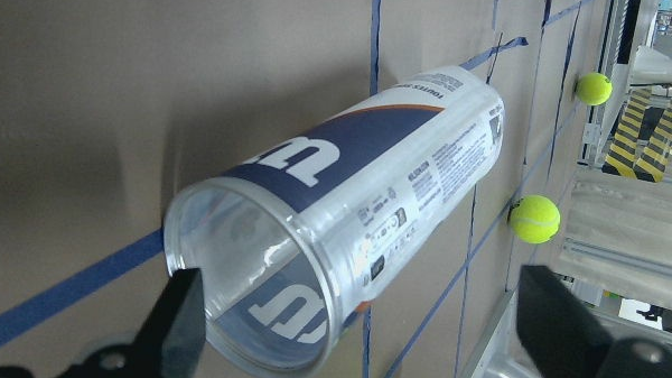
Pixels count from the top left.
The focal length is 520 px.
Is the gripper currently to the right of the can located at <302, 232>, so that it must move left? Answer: Yes
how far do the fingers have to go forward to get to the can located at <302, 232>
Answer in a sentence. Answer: Along where the gripper points, the separation between its tips and the can located at <302, 232> is 0.7 cm.
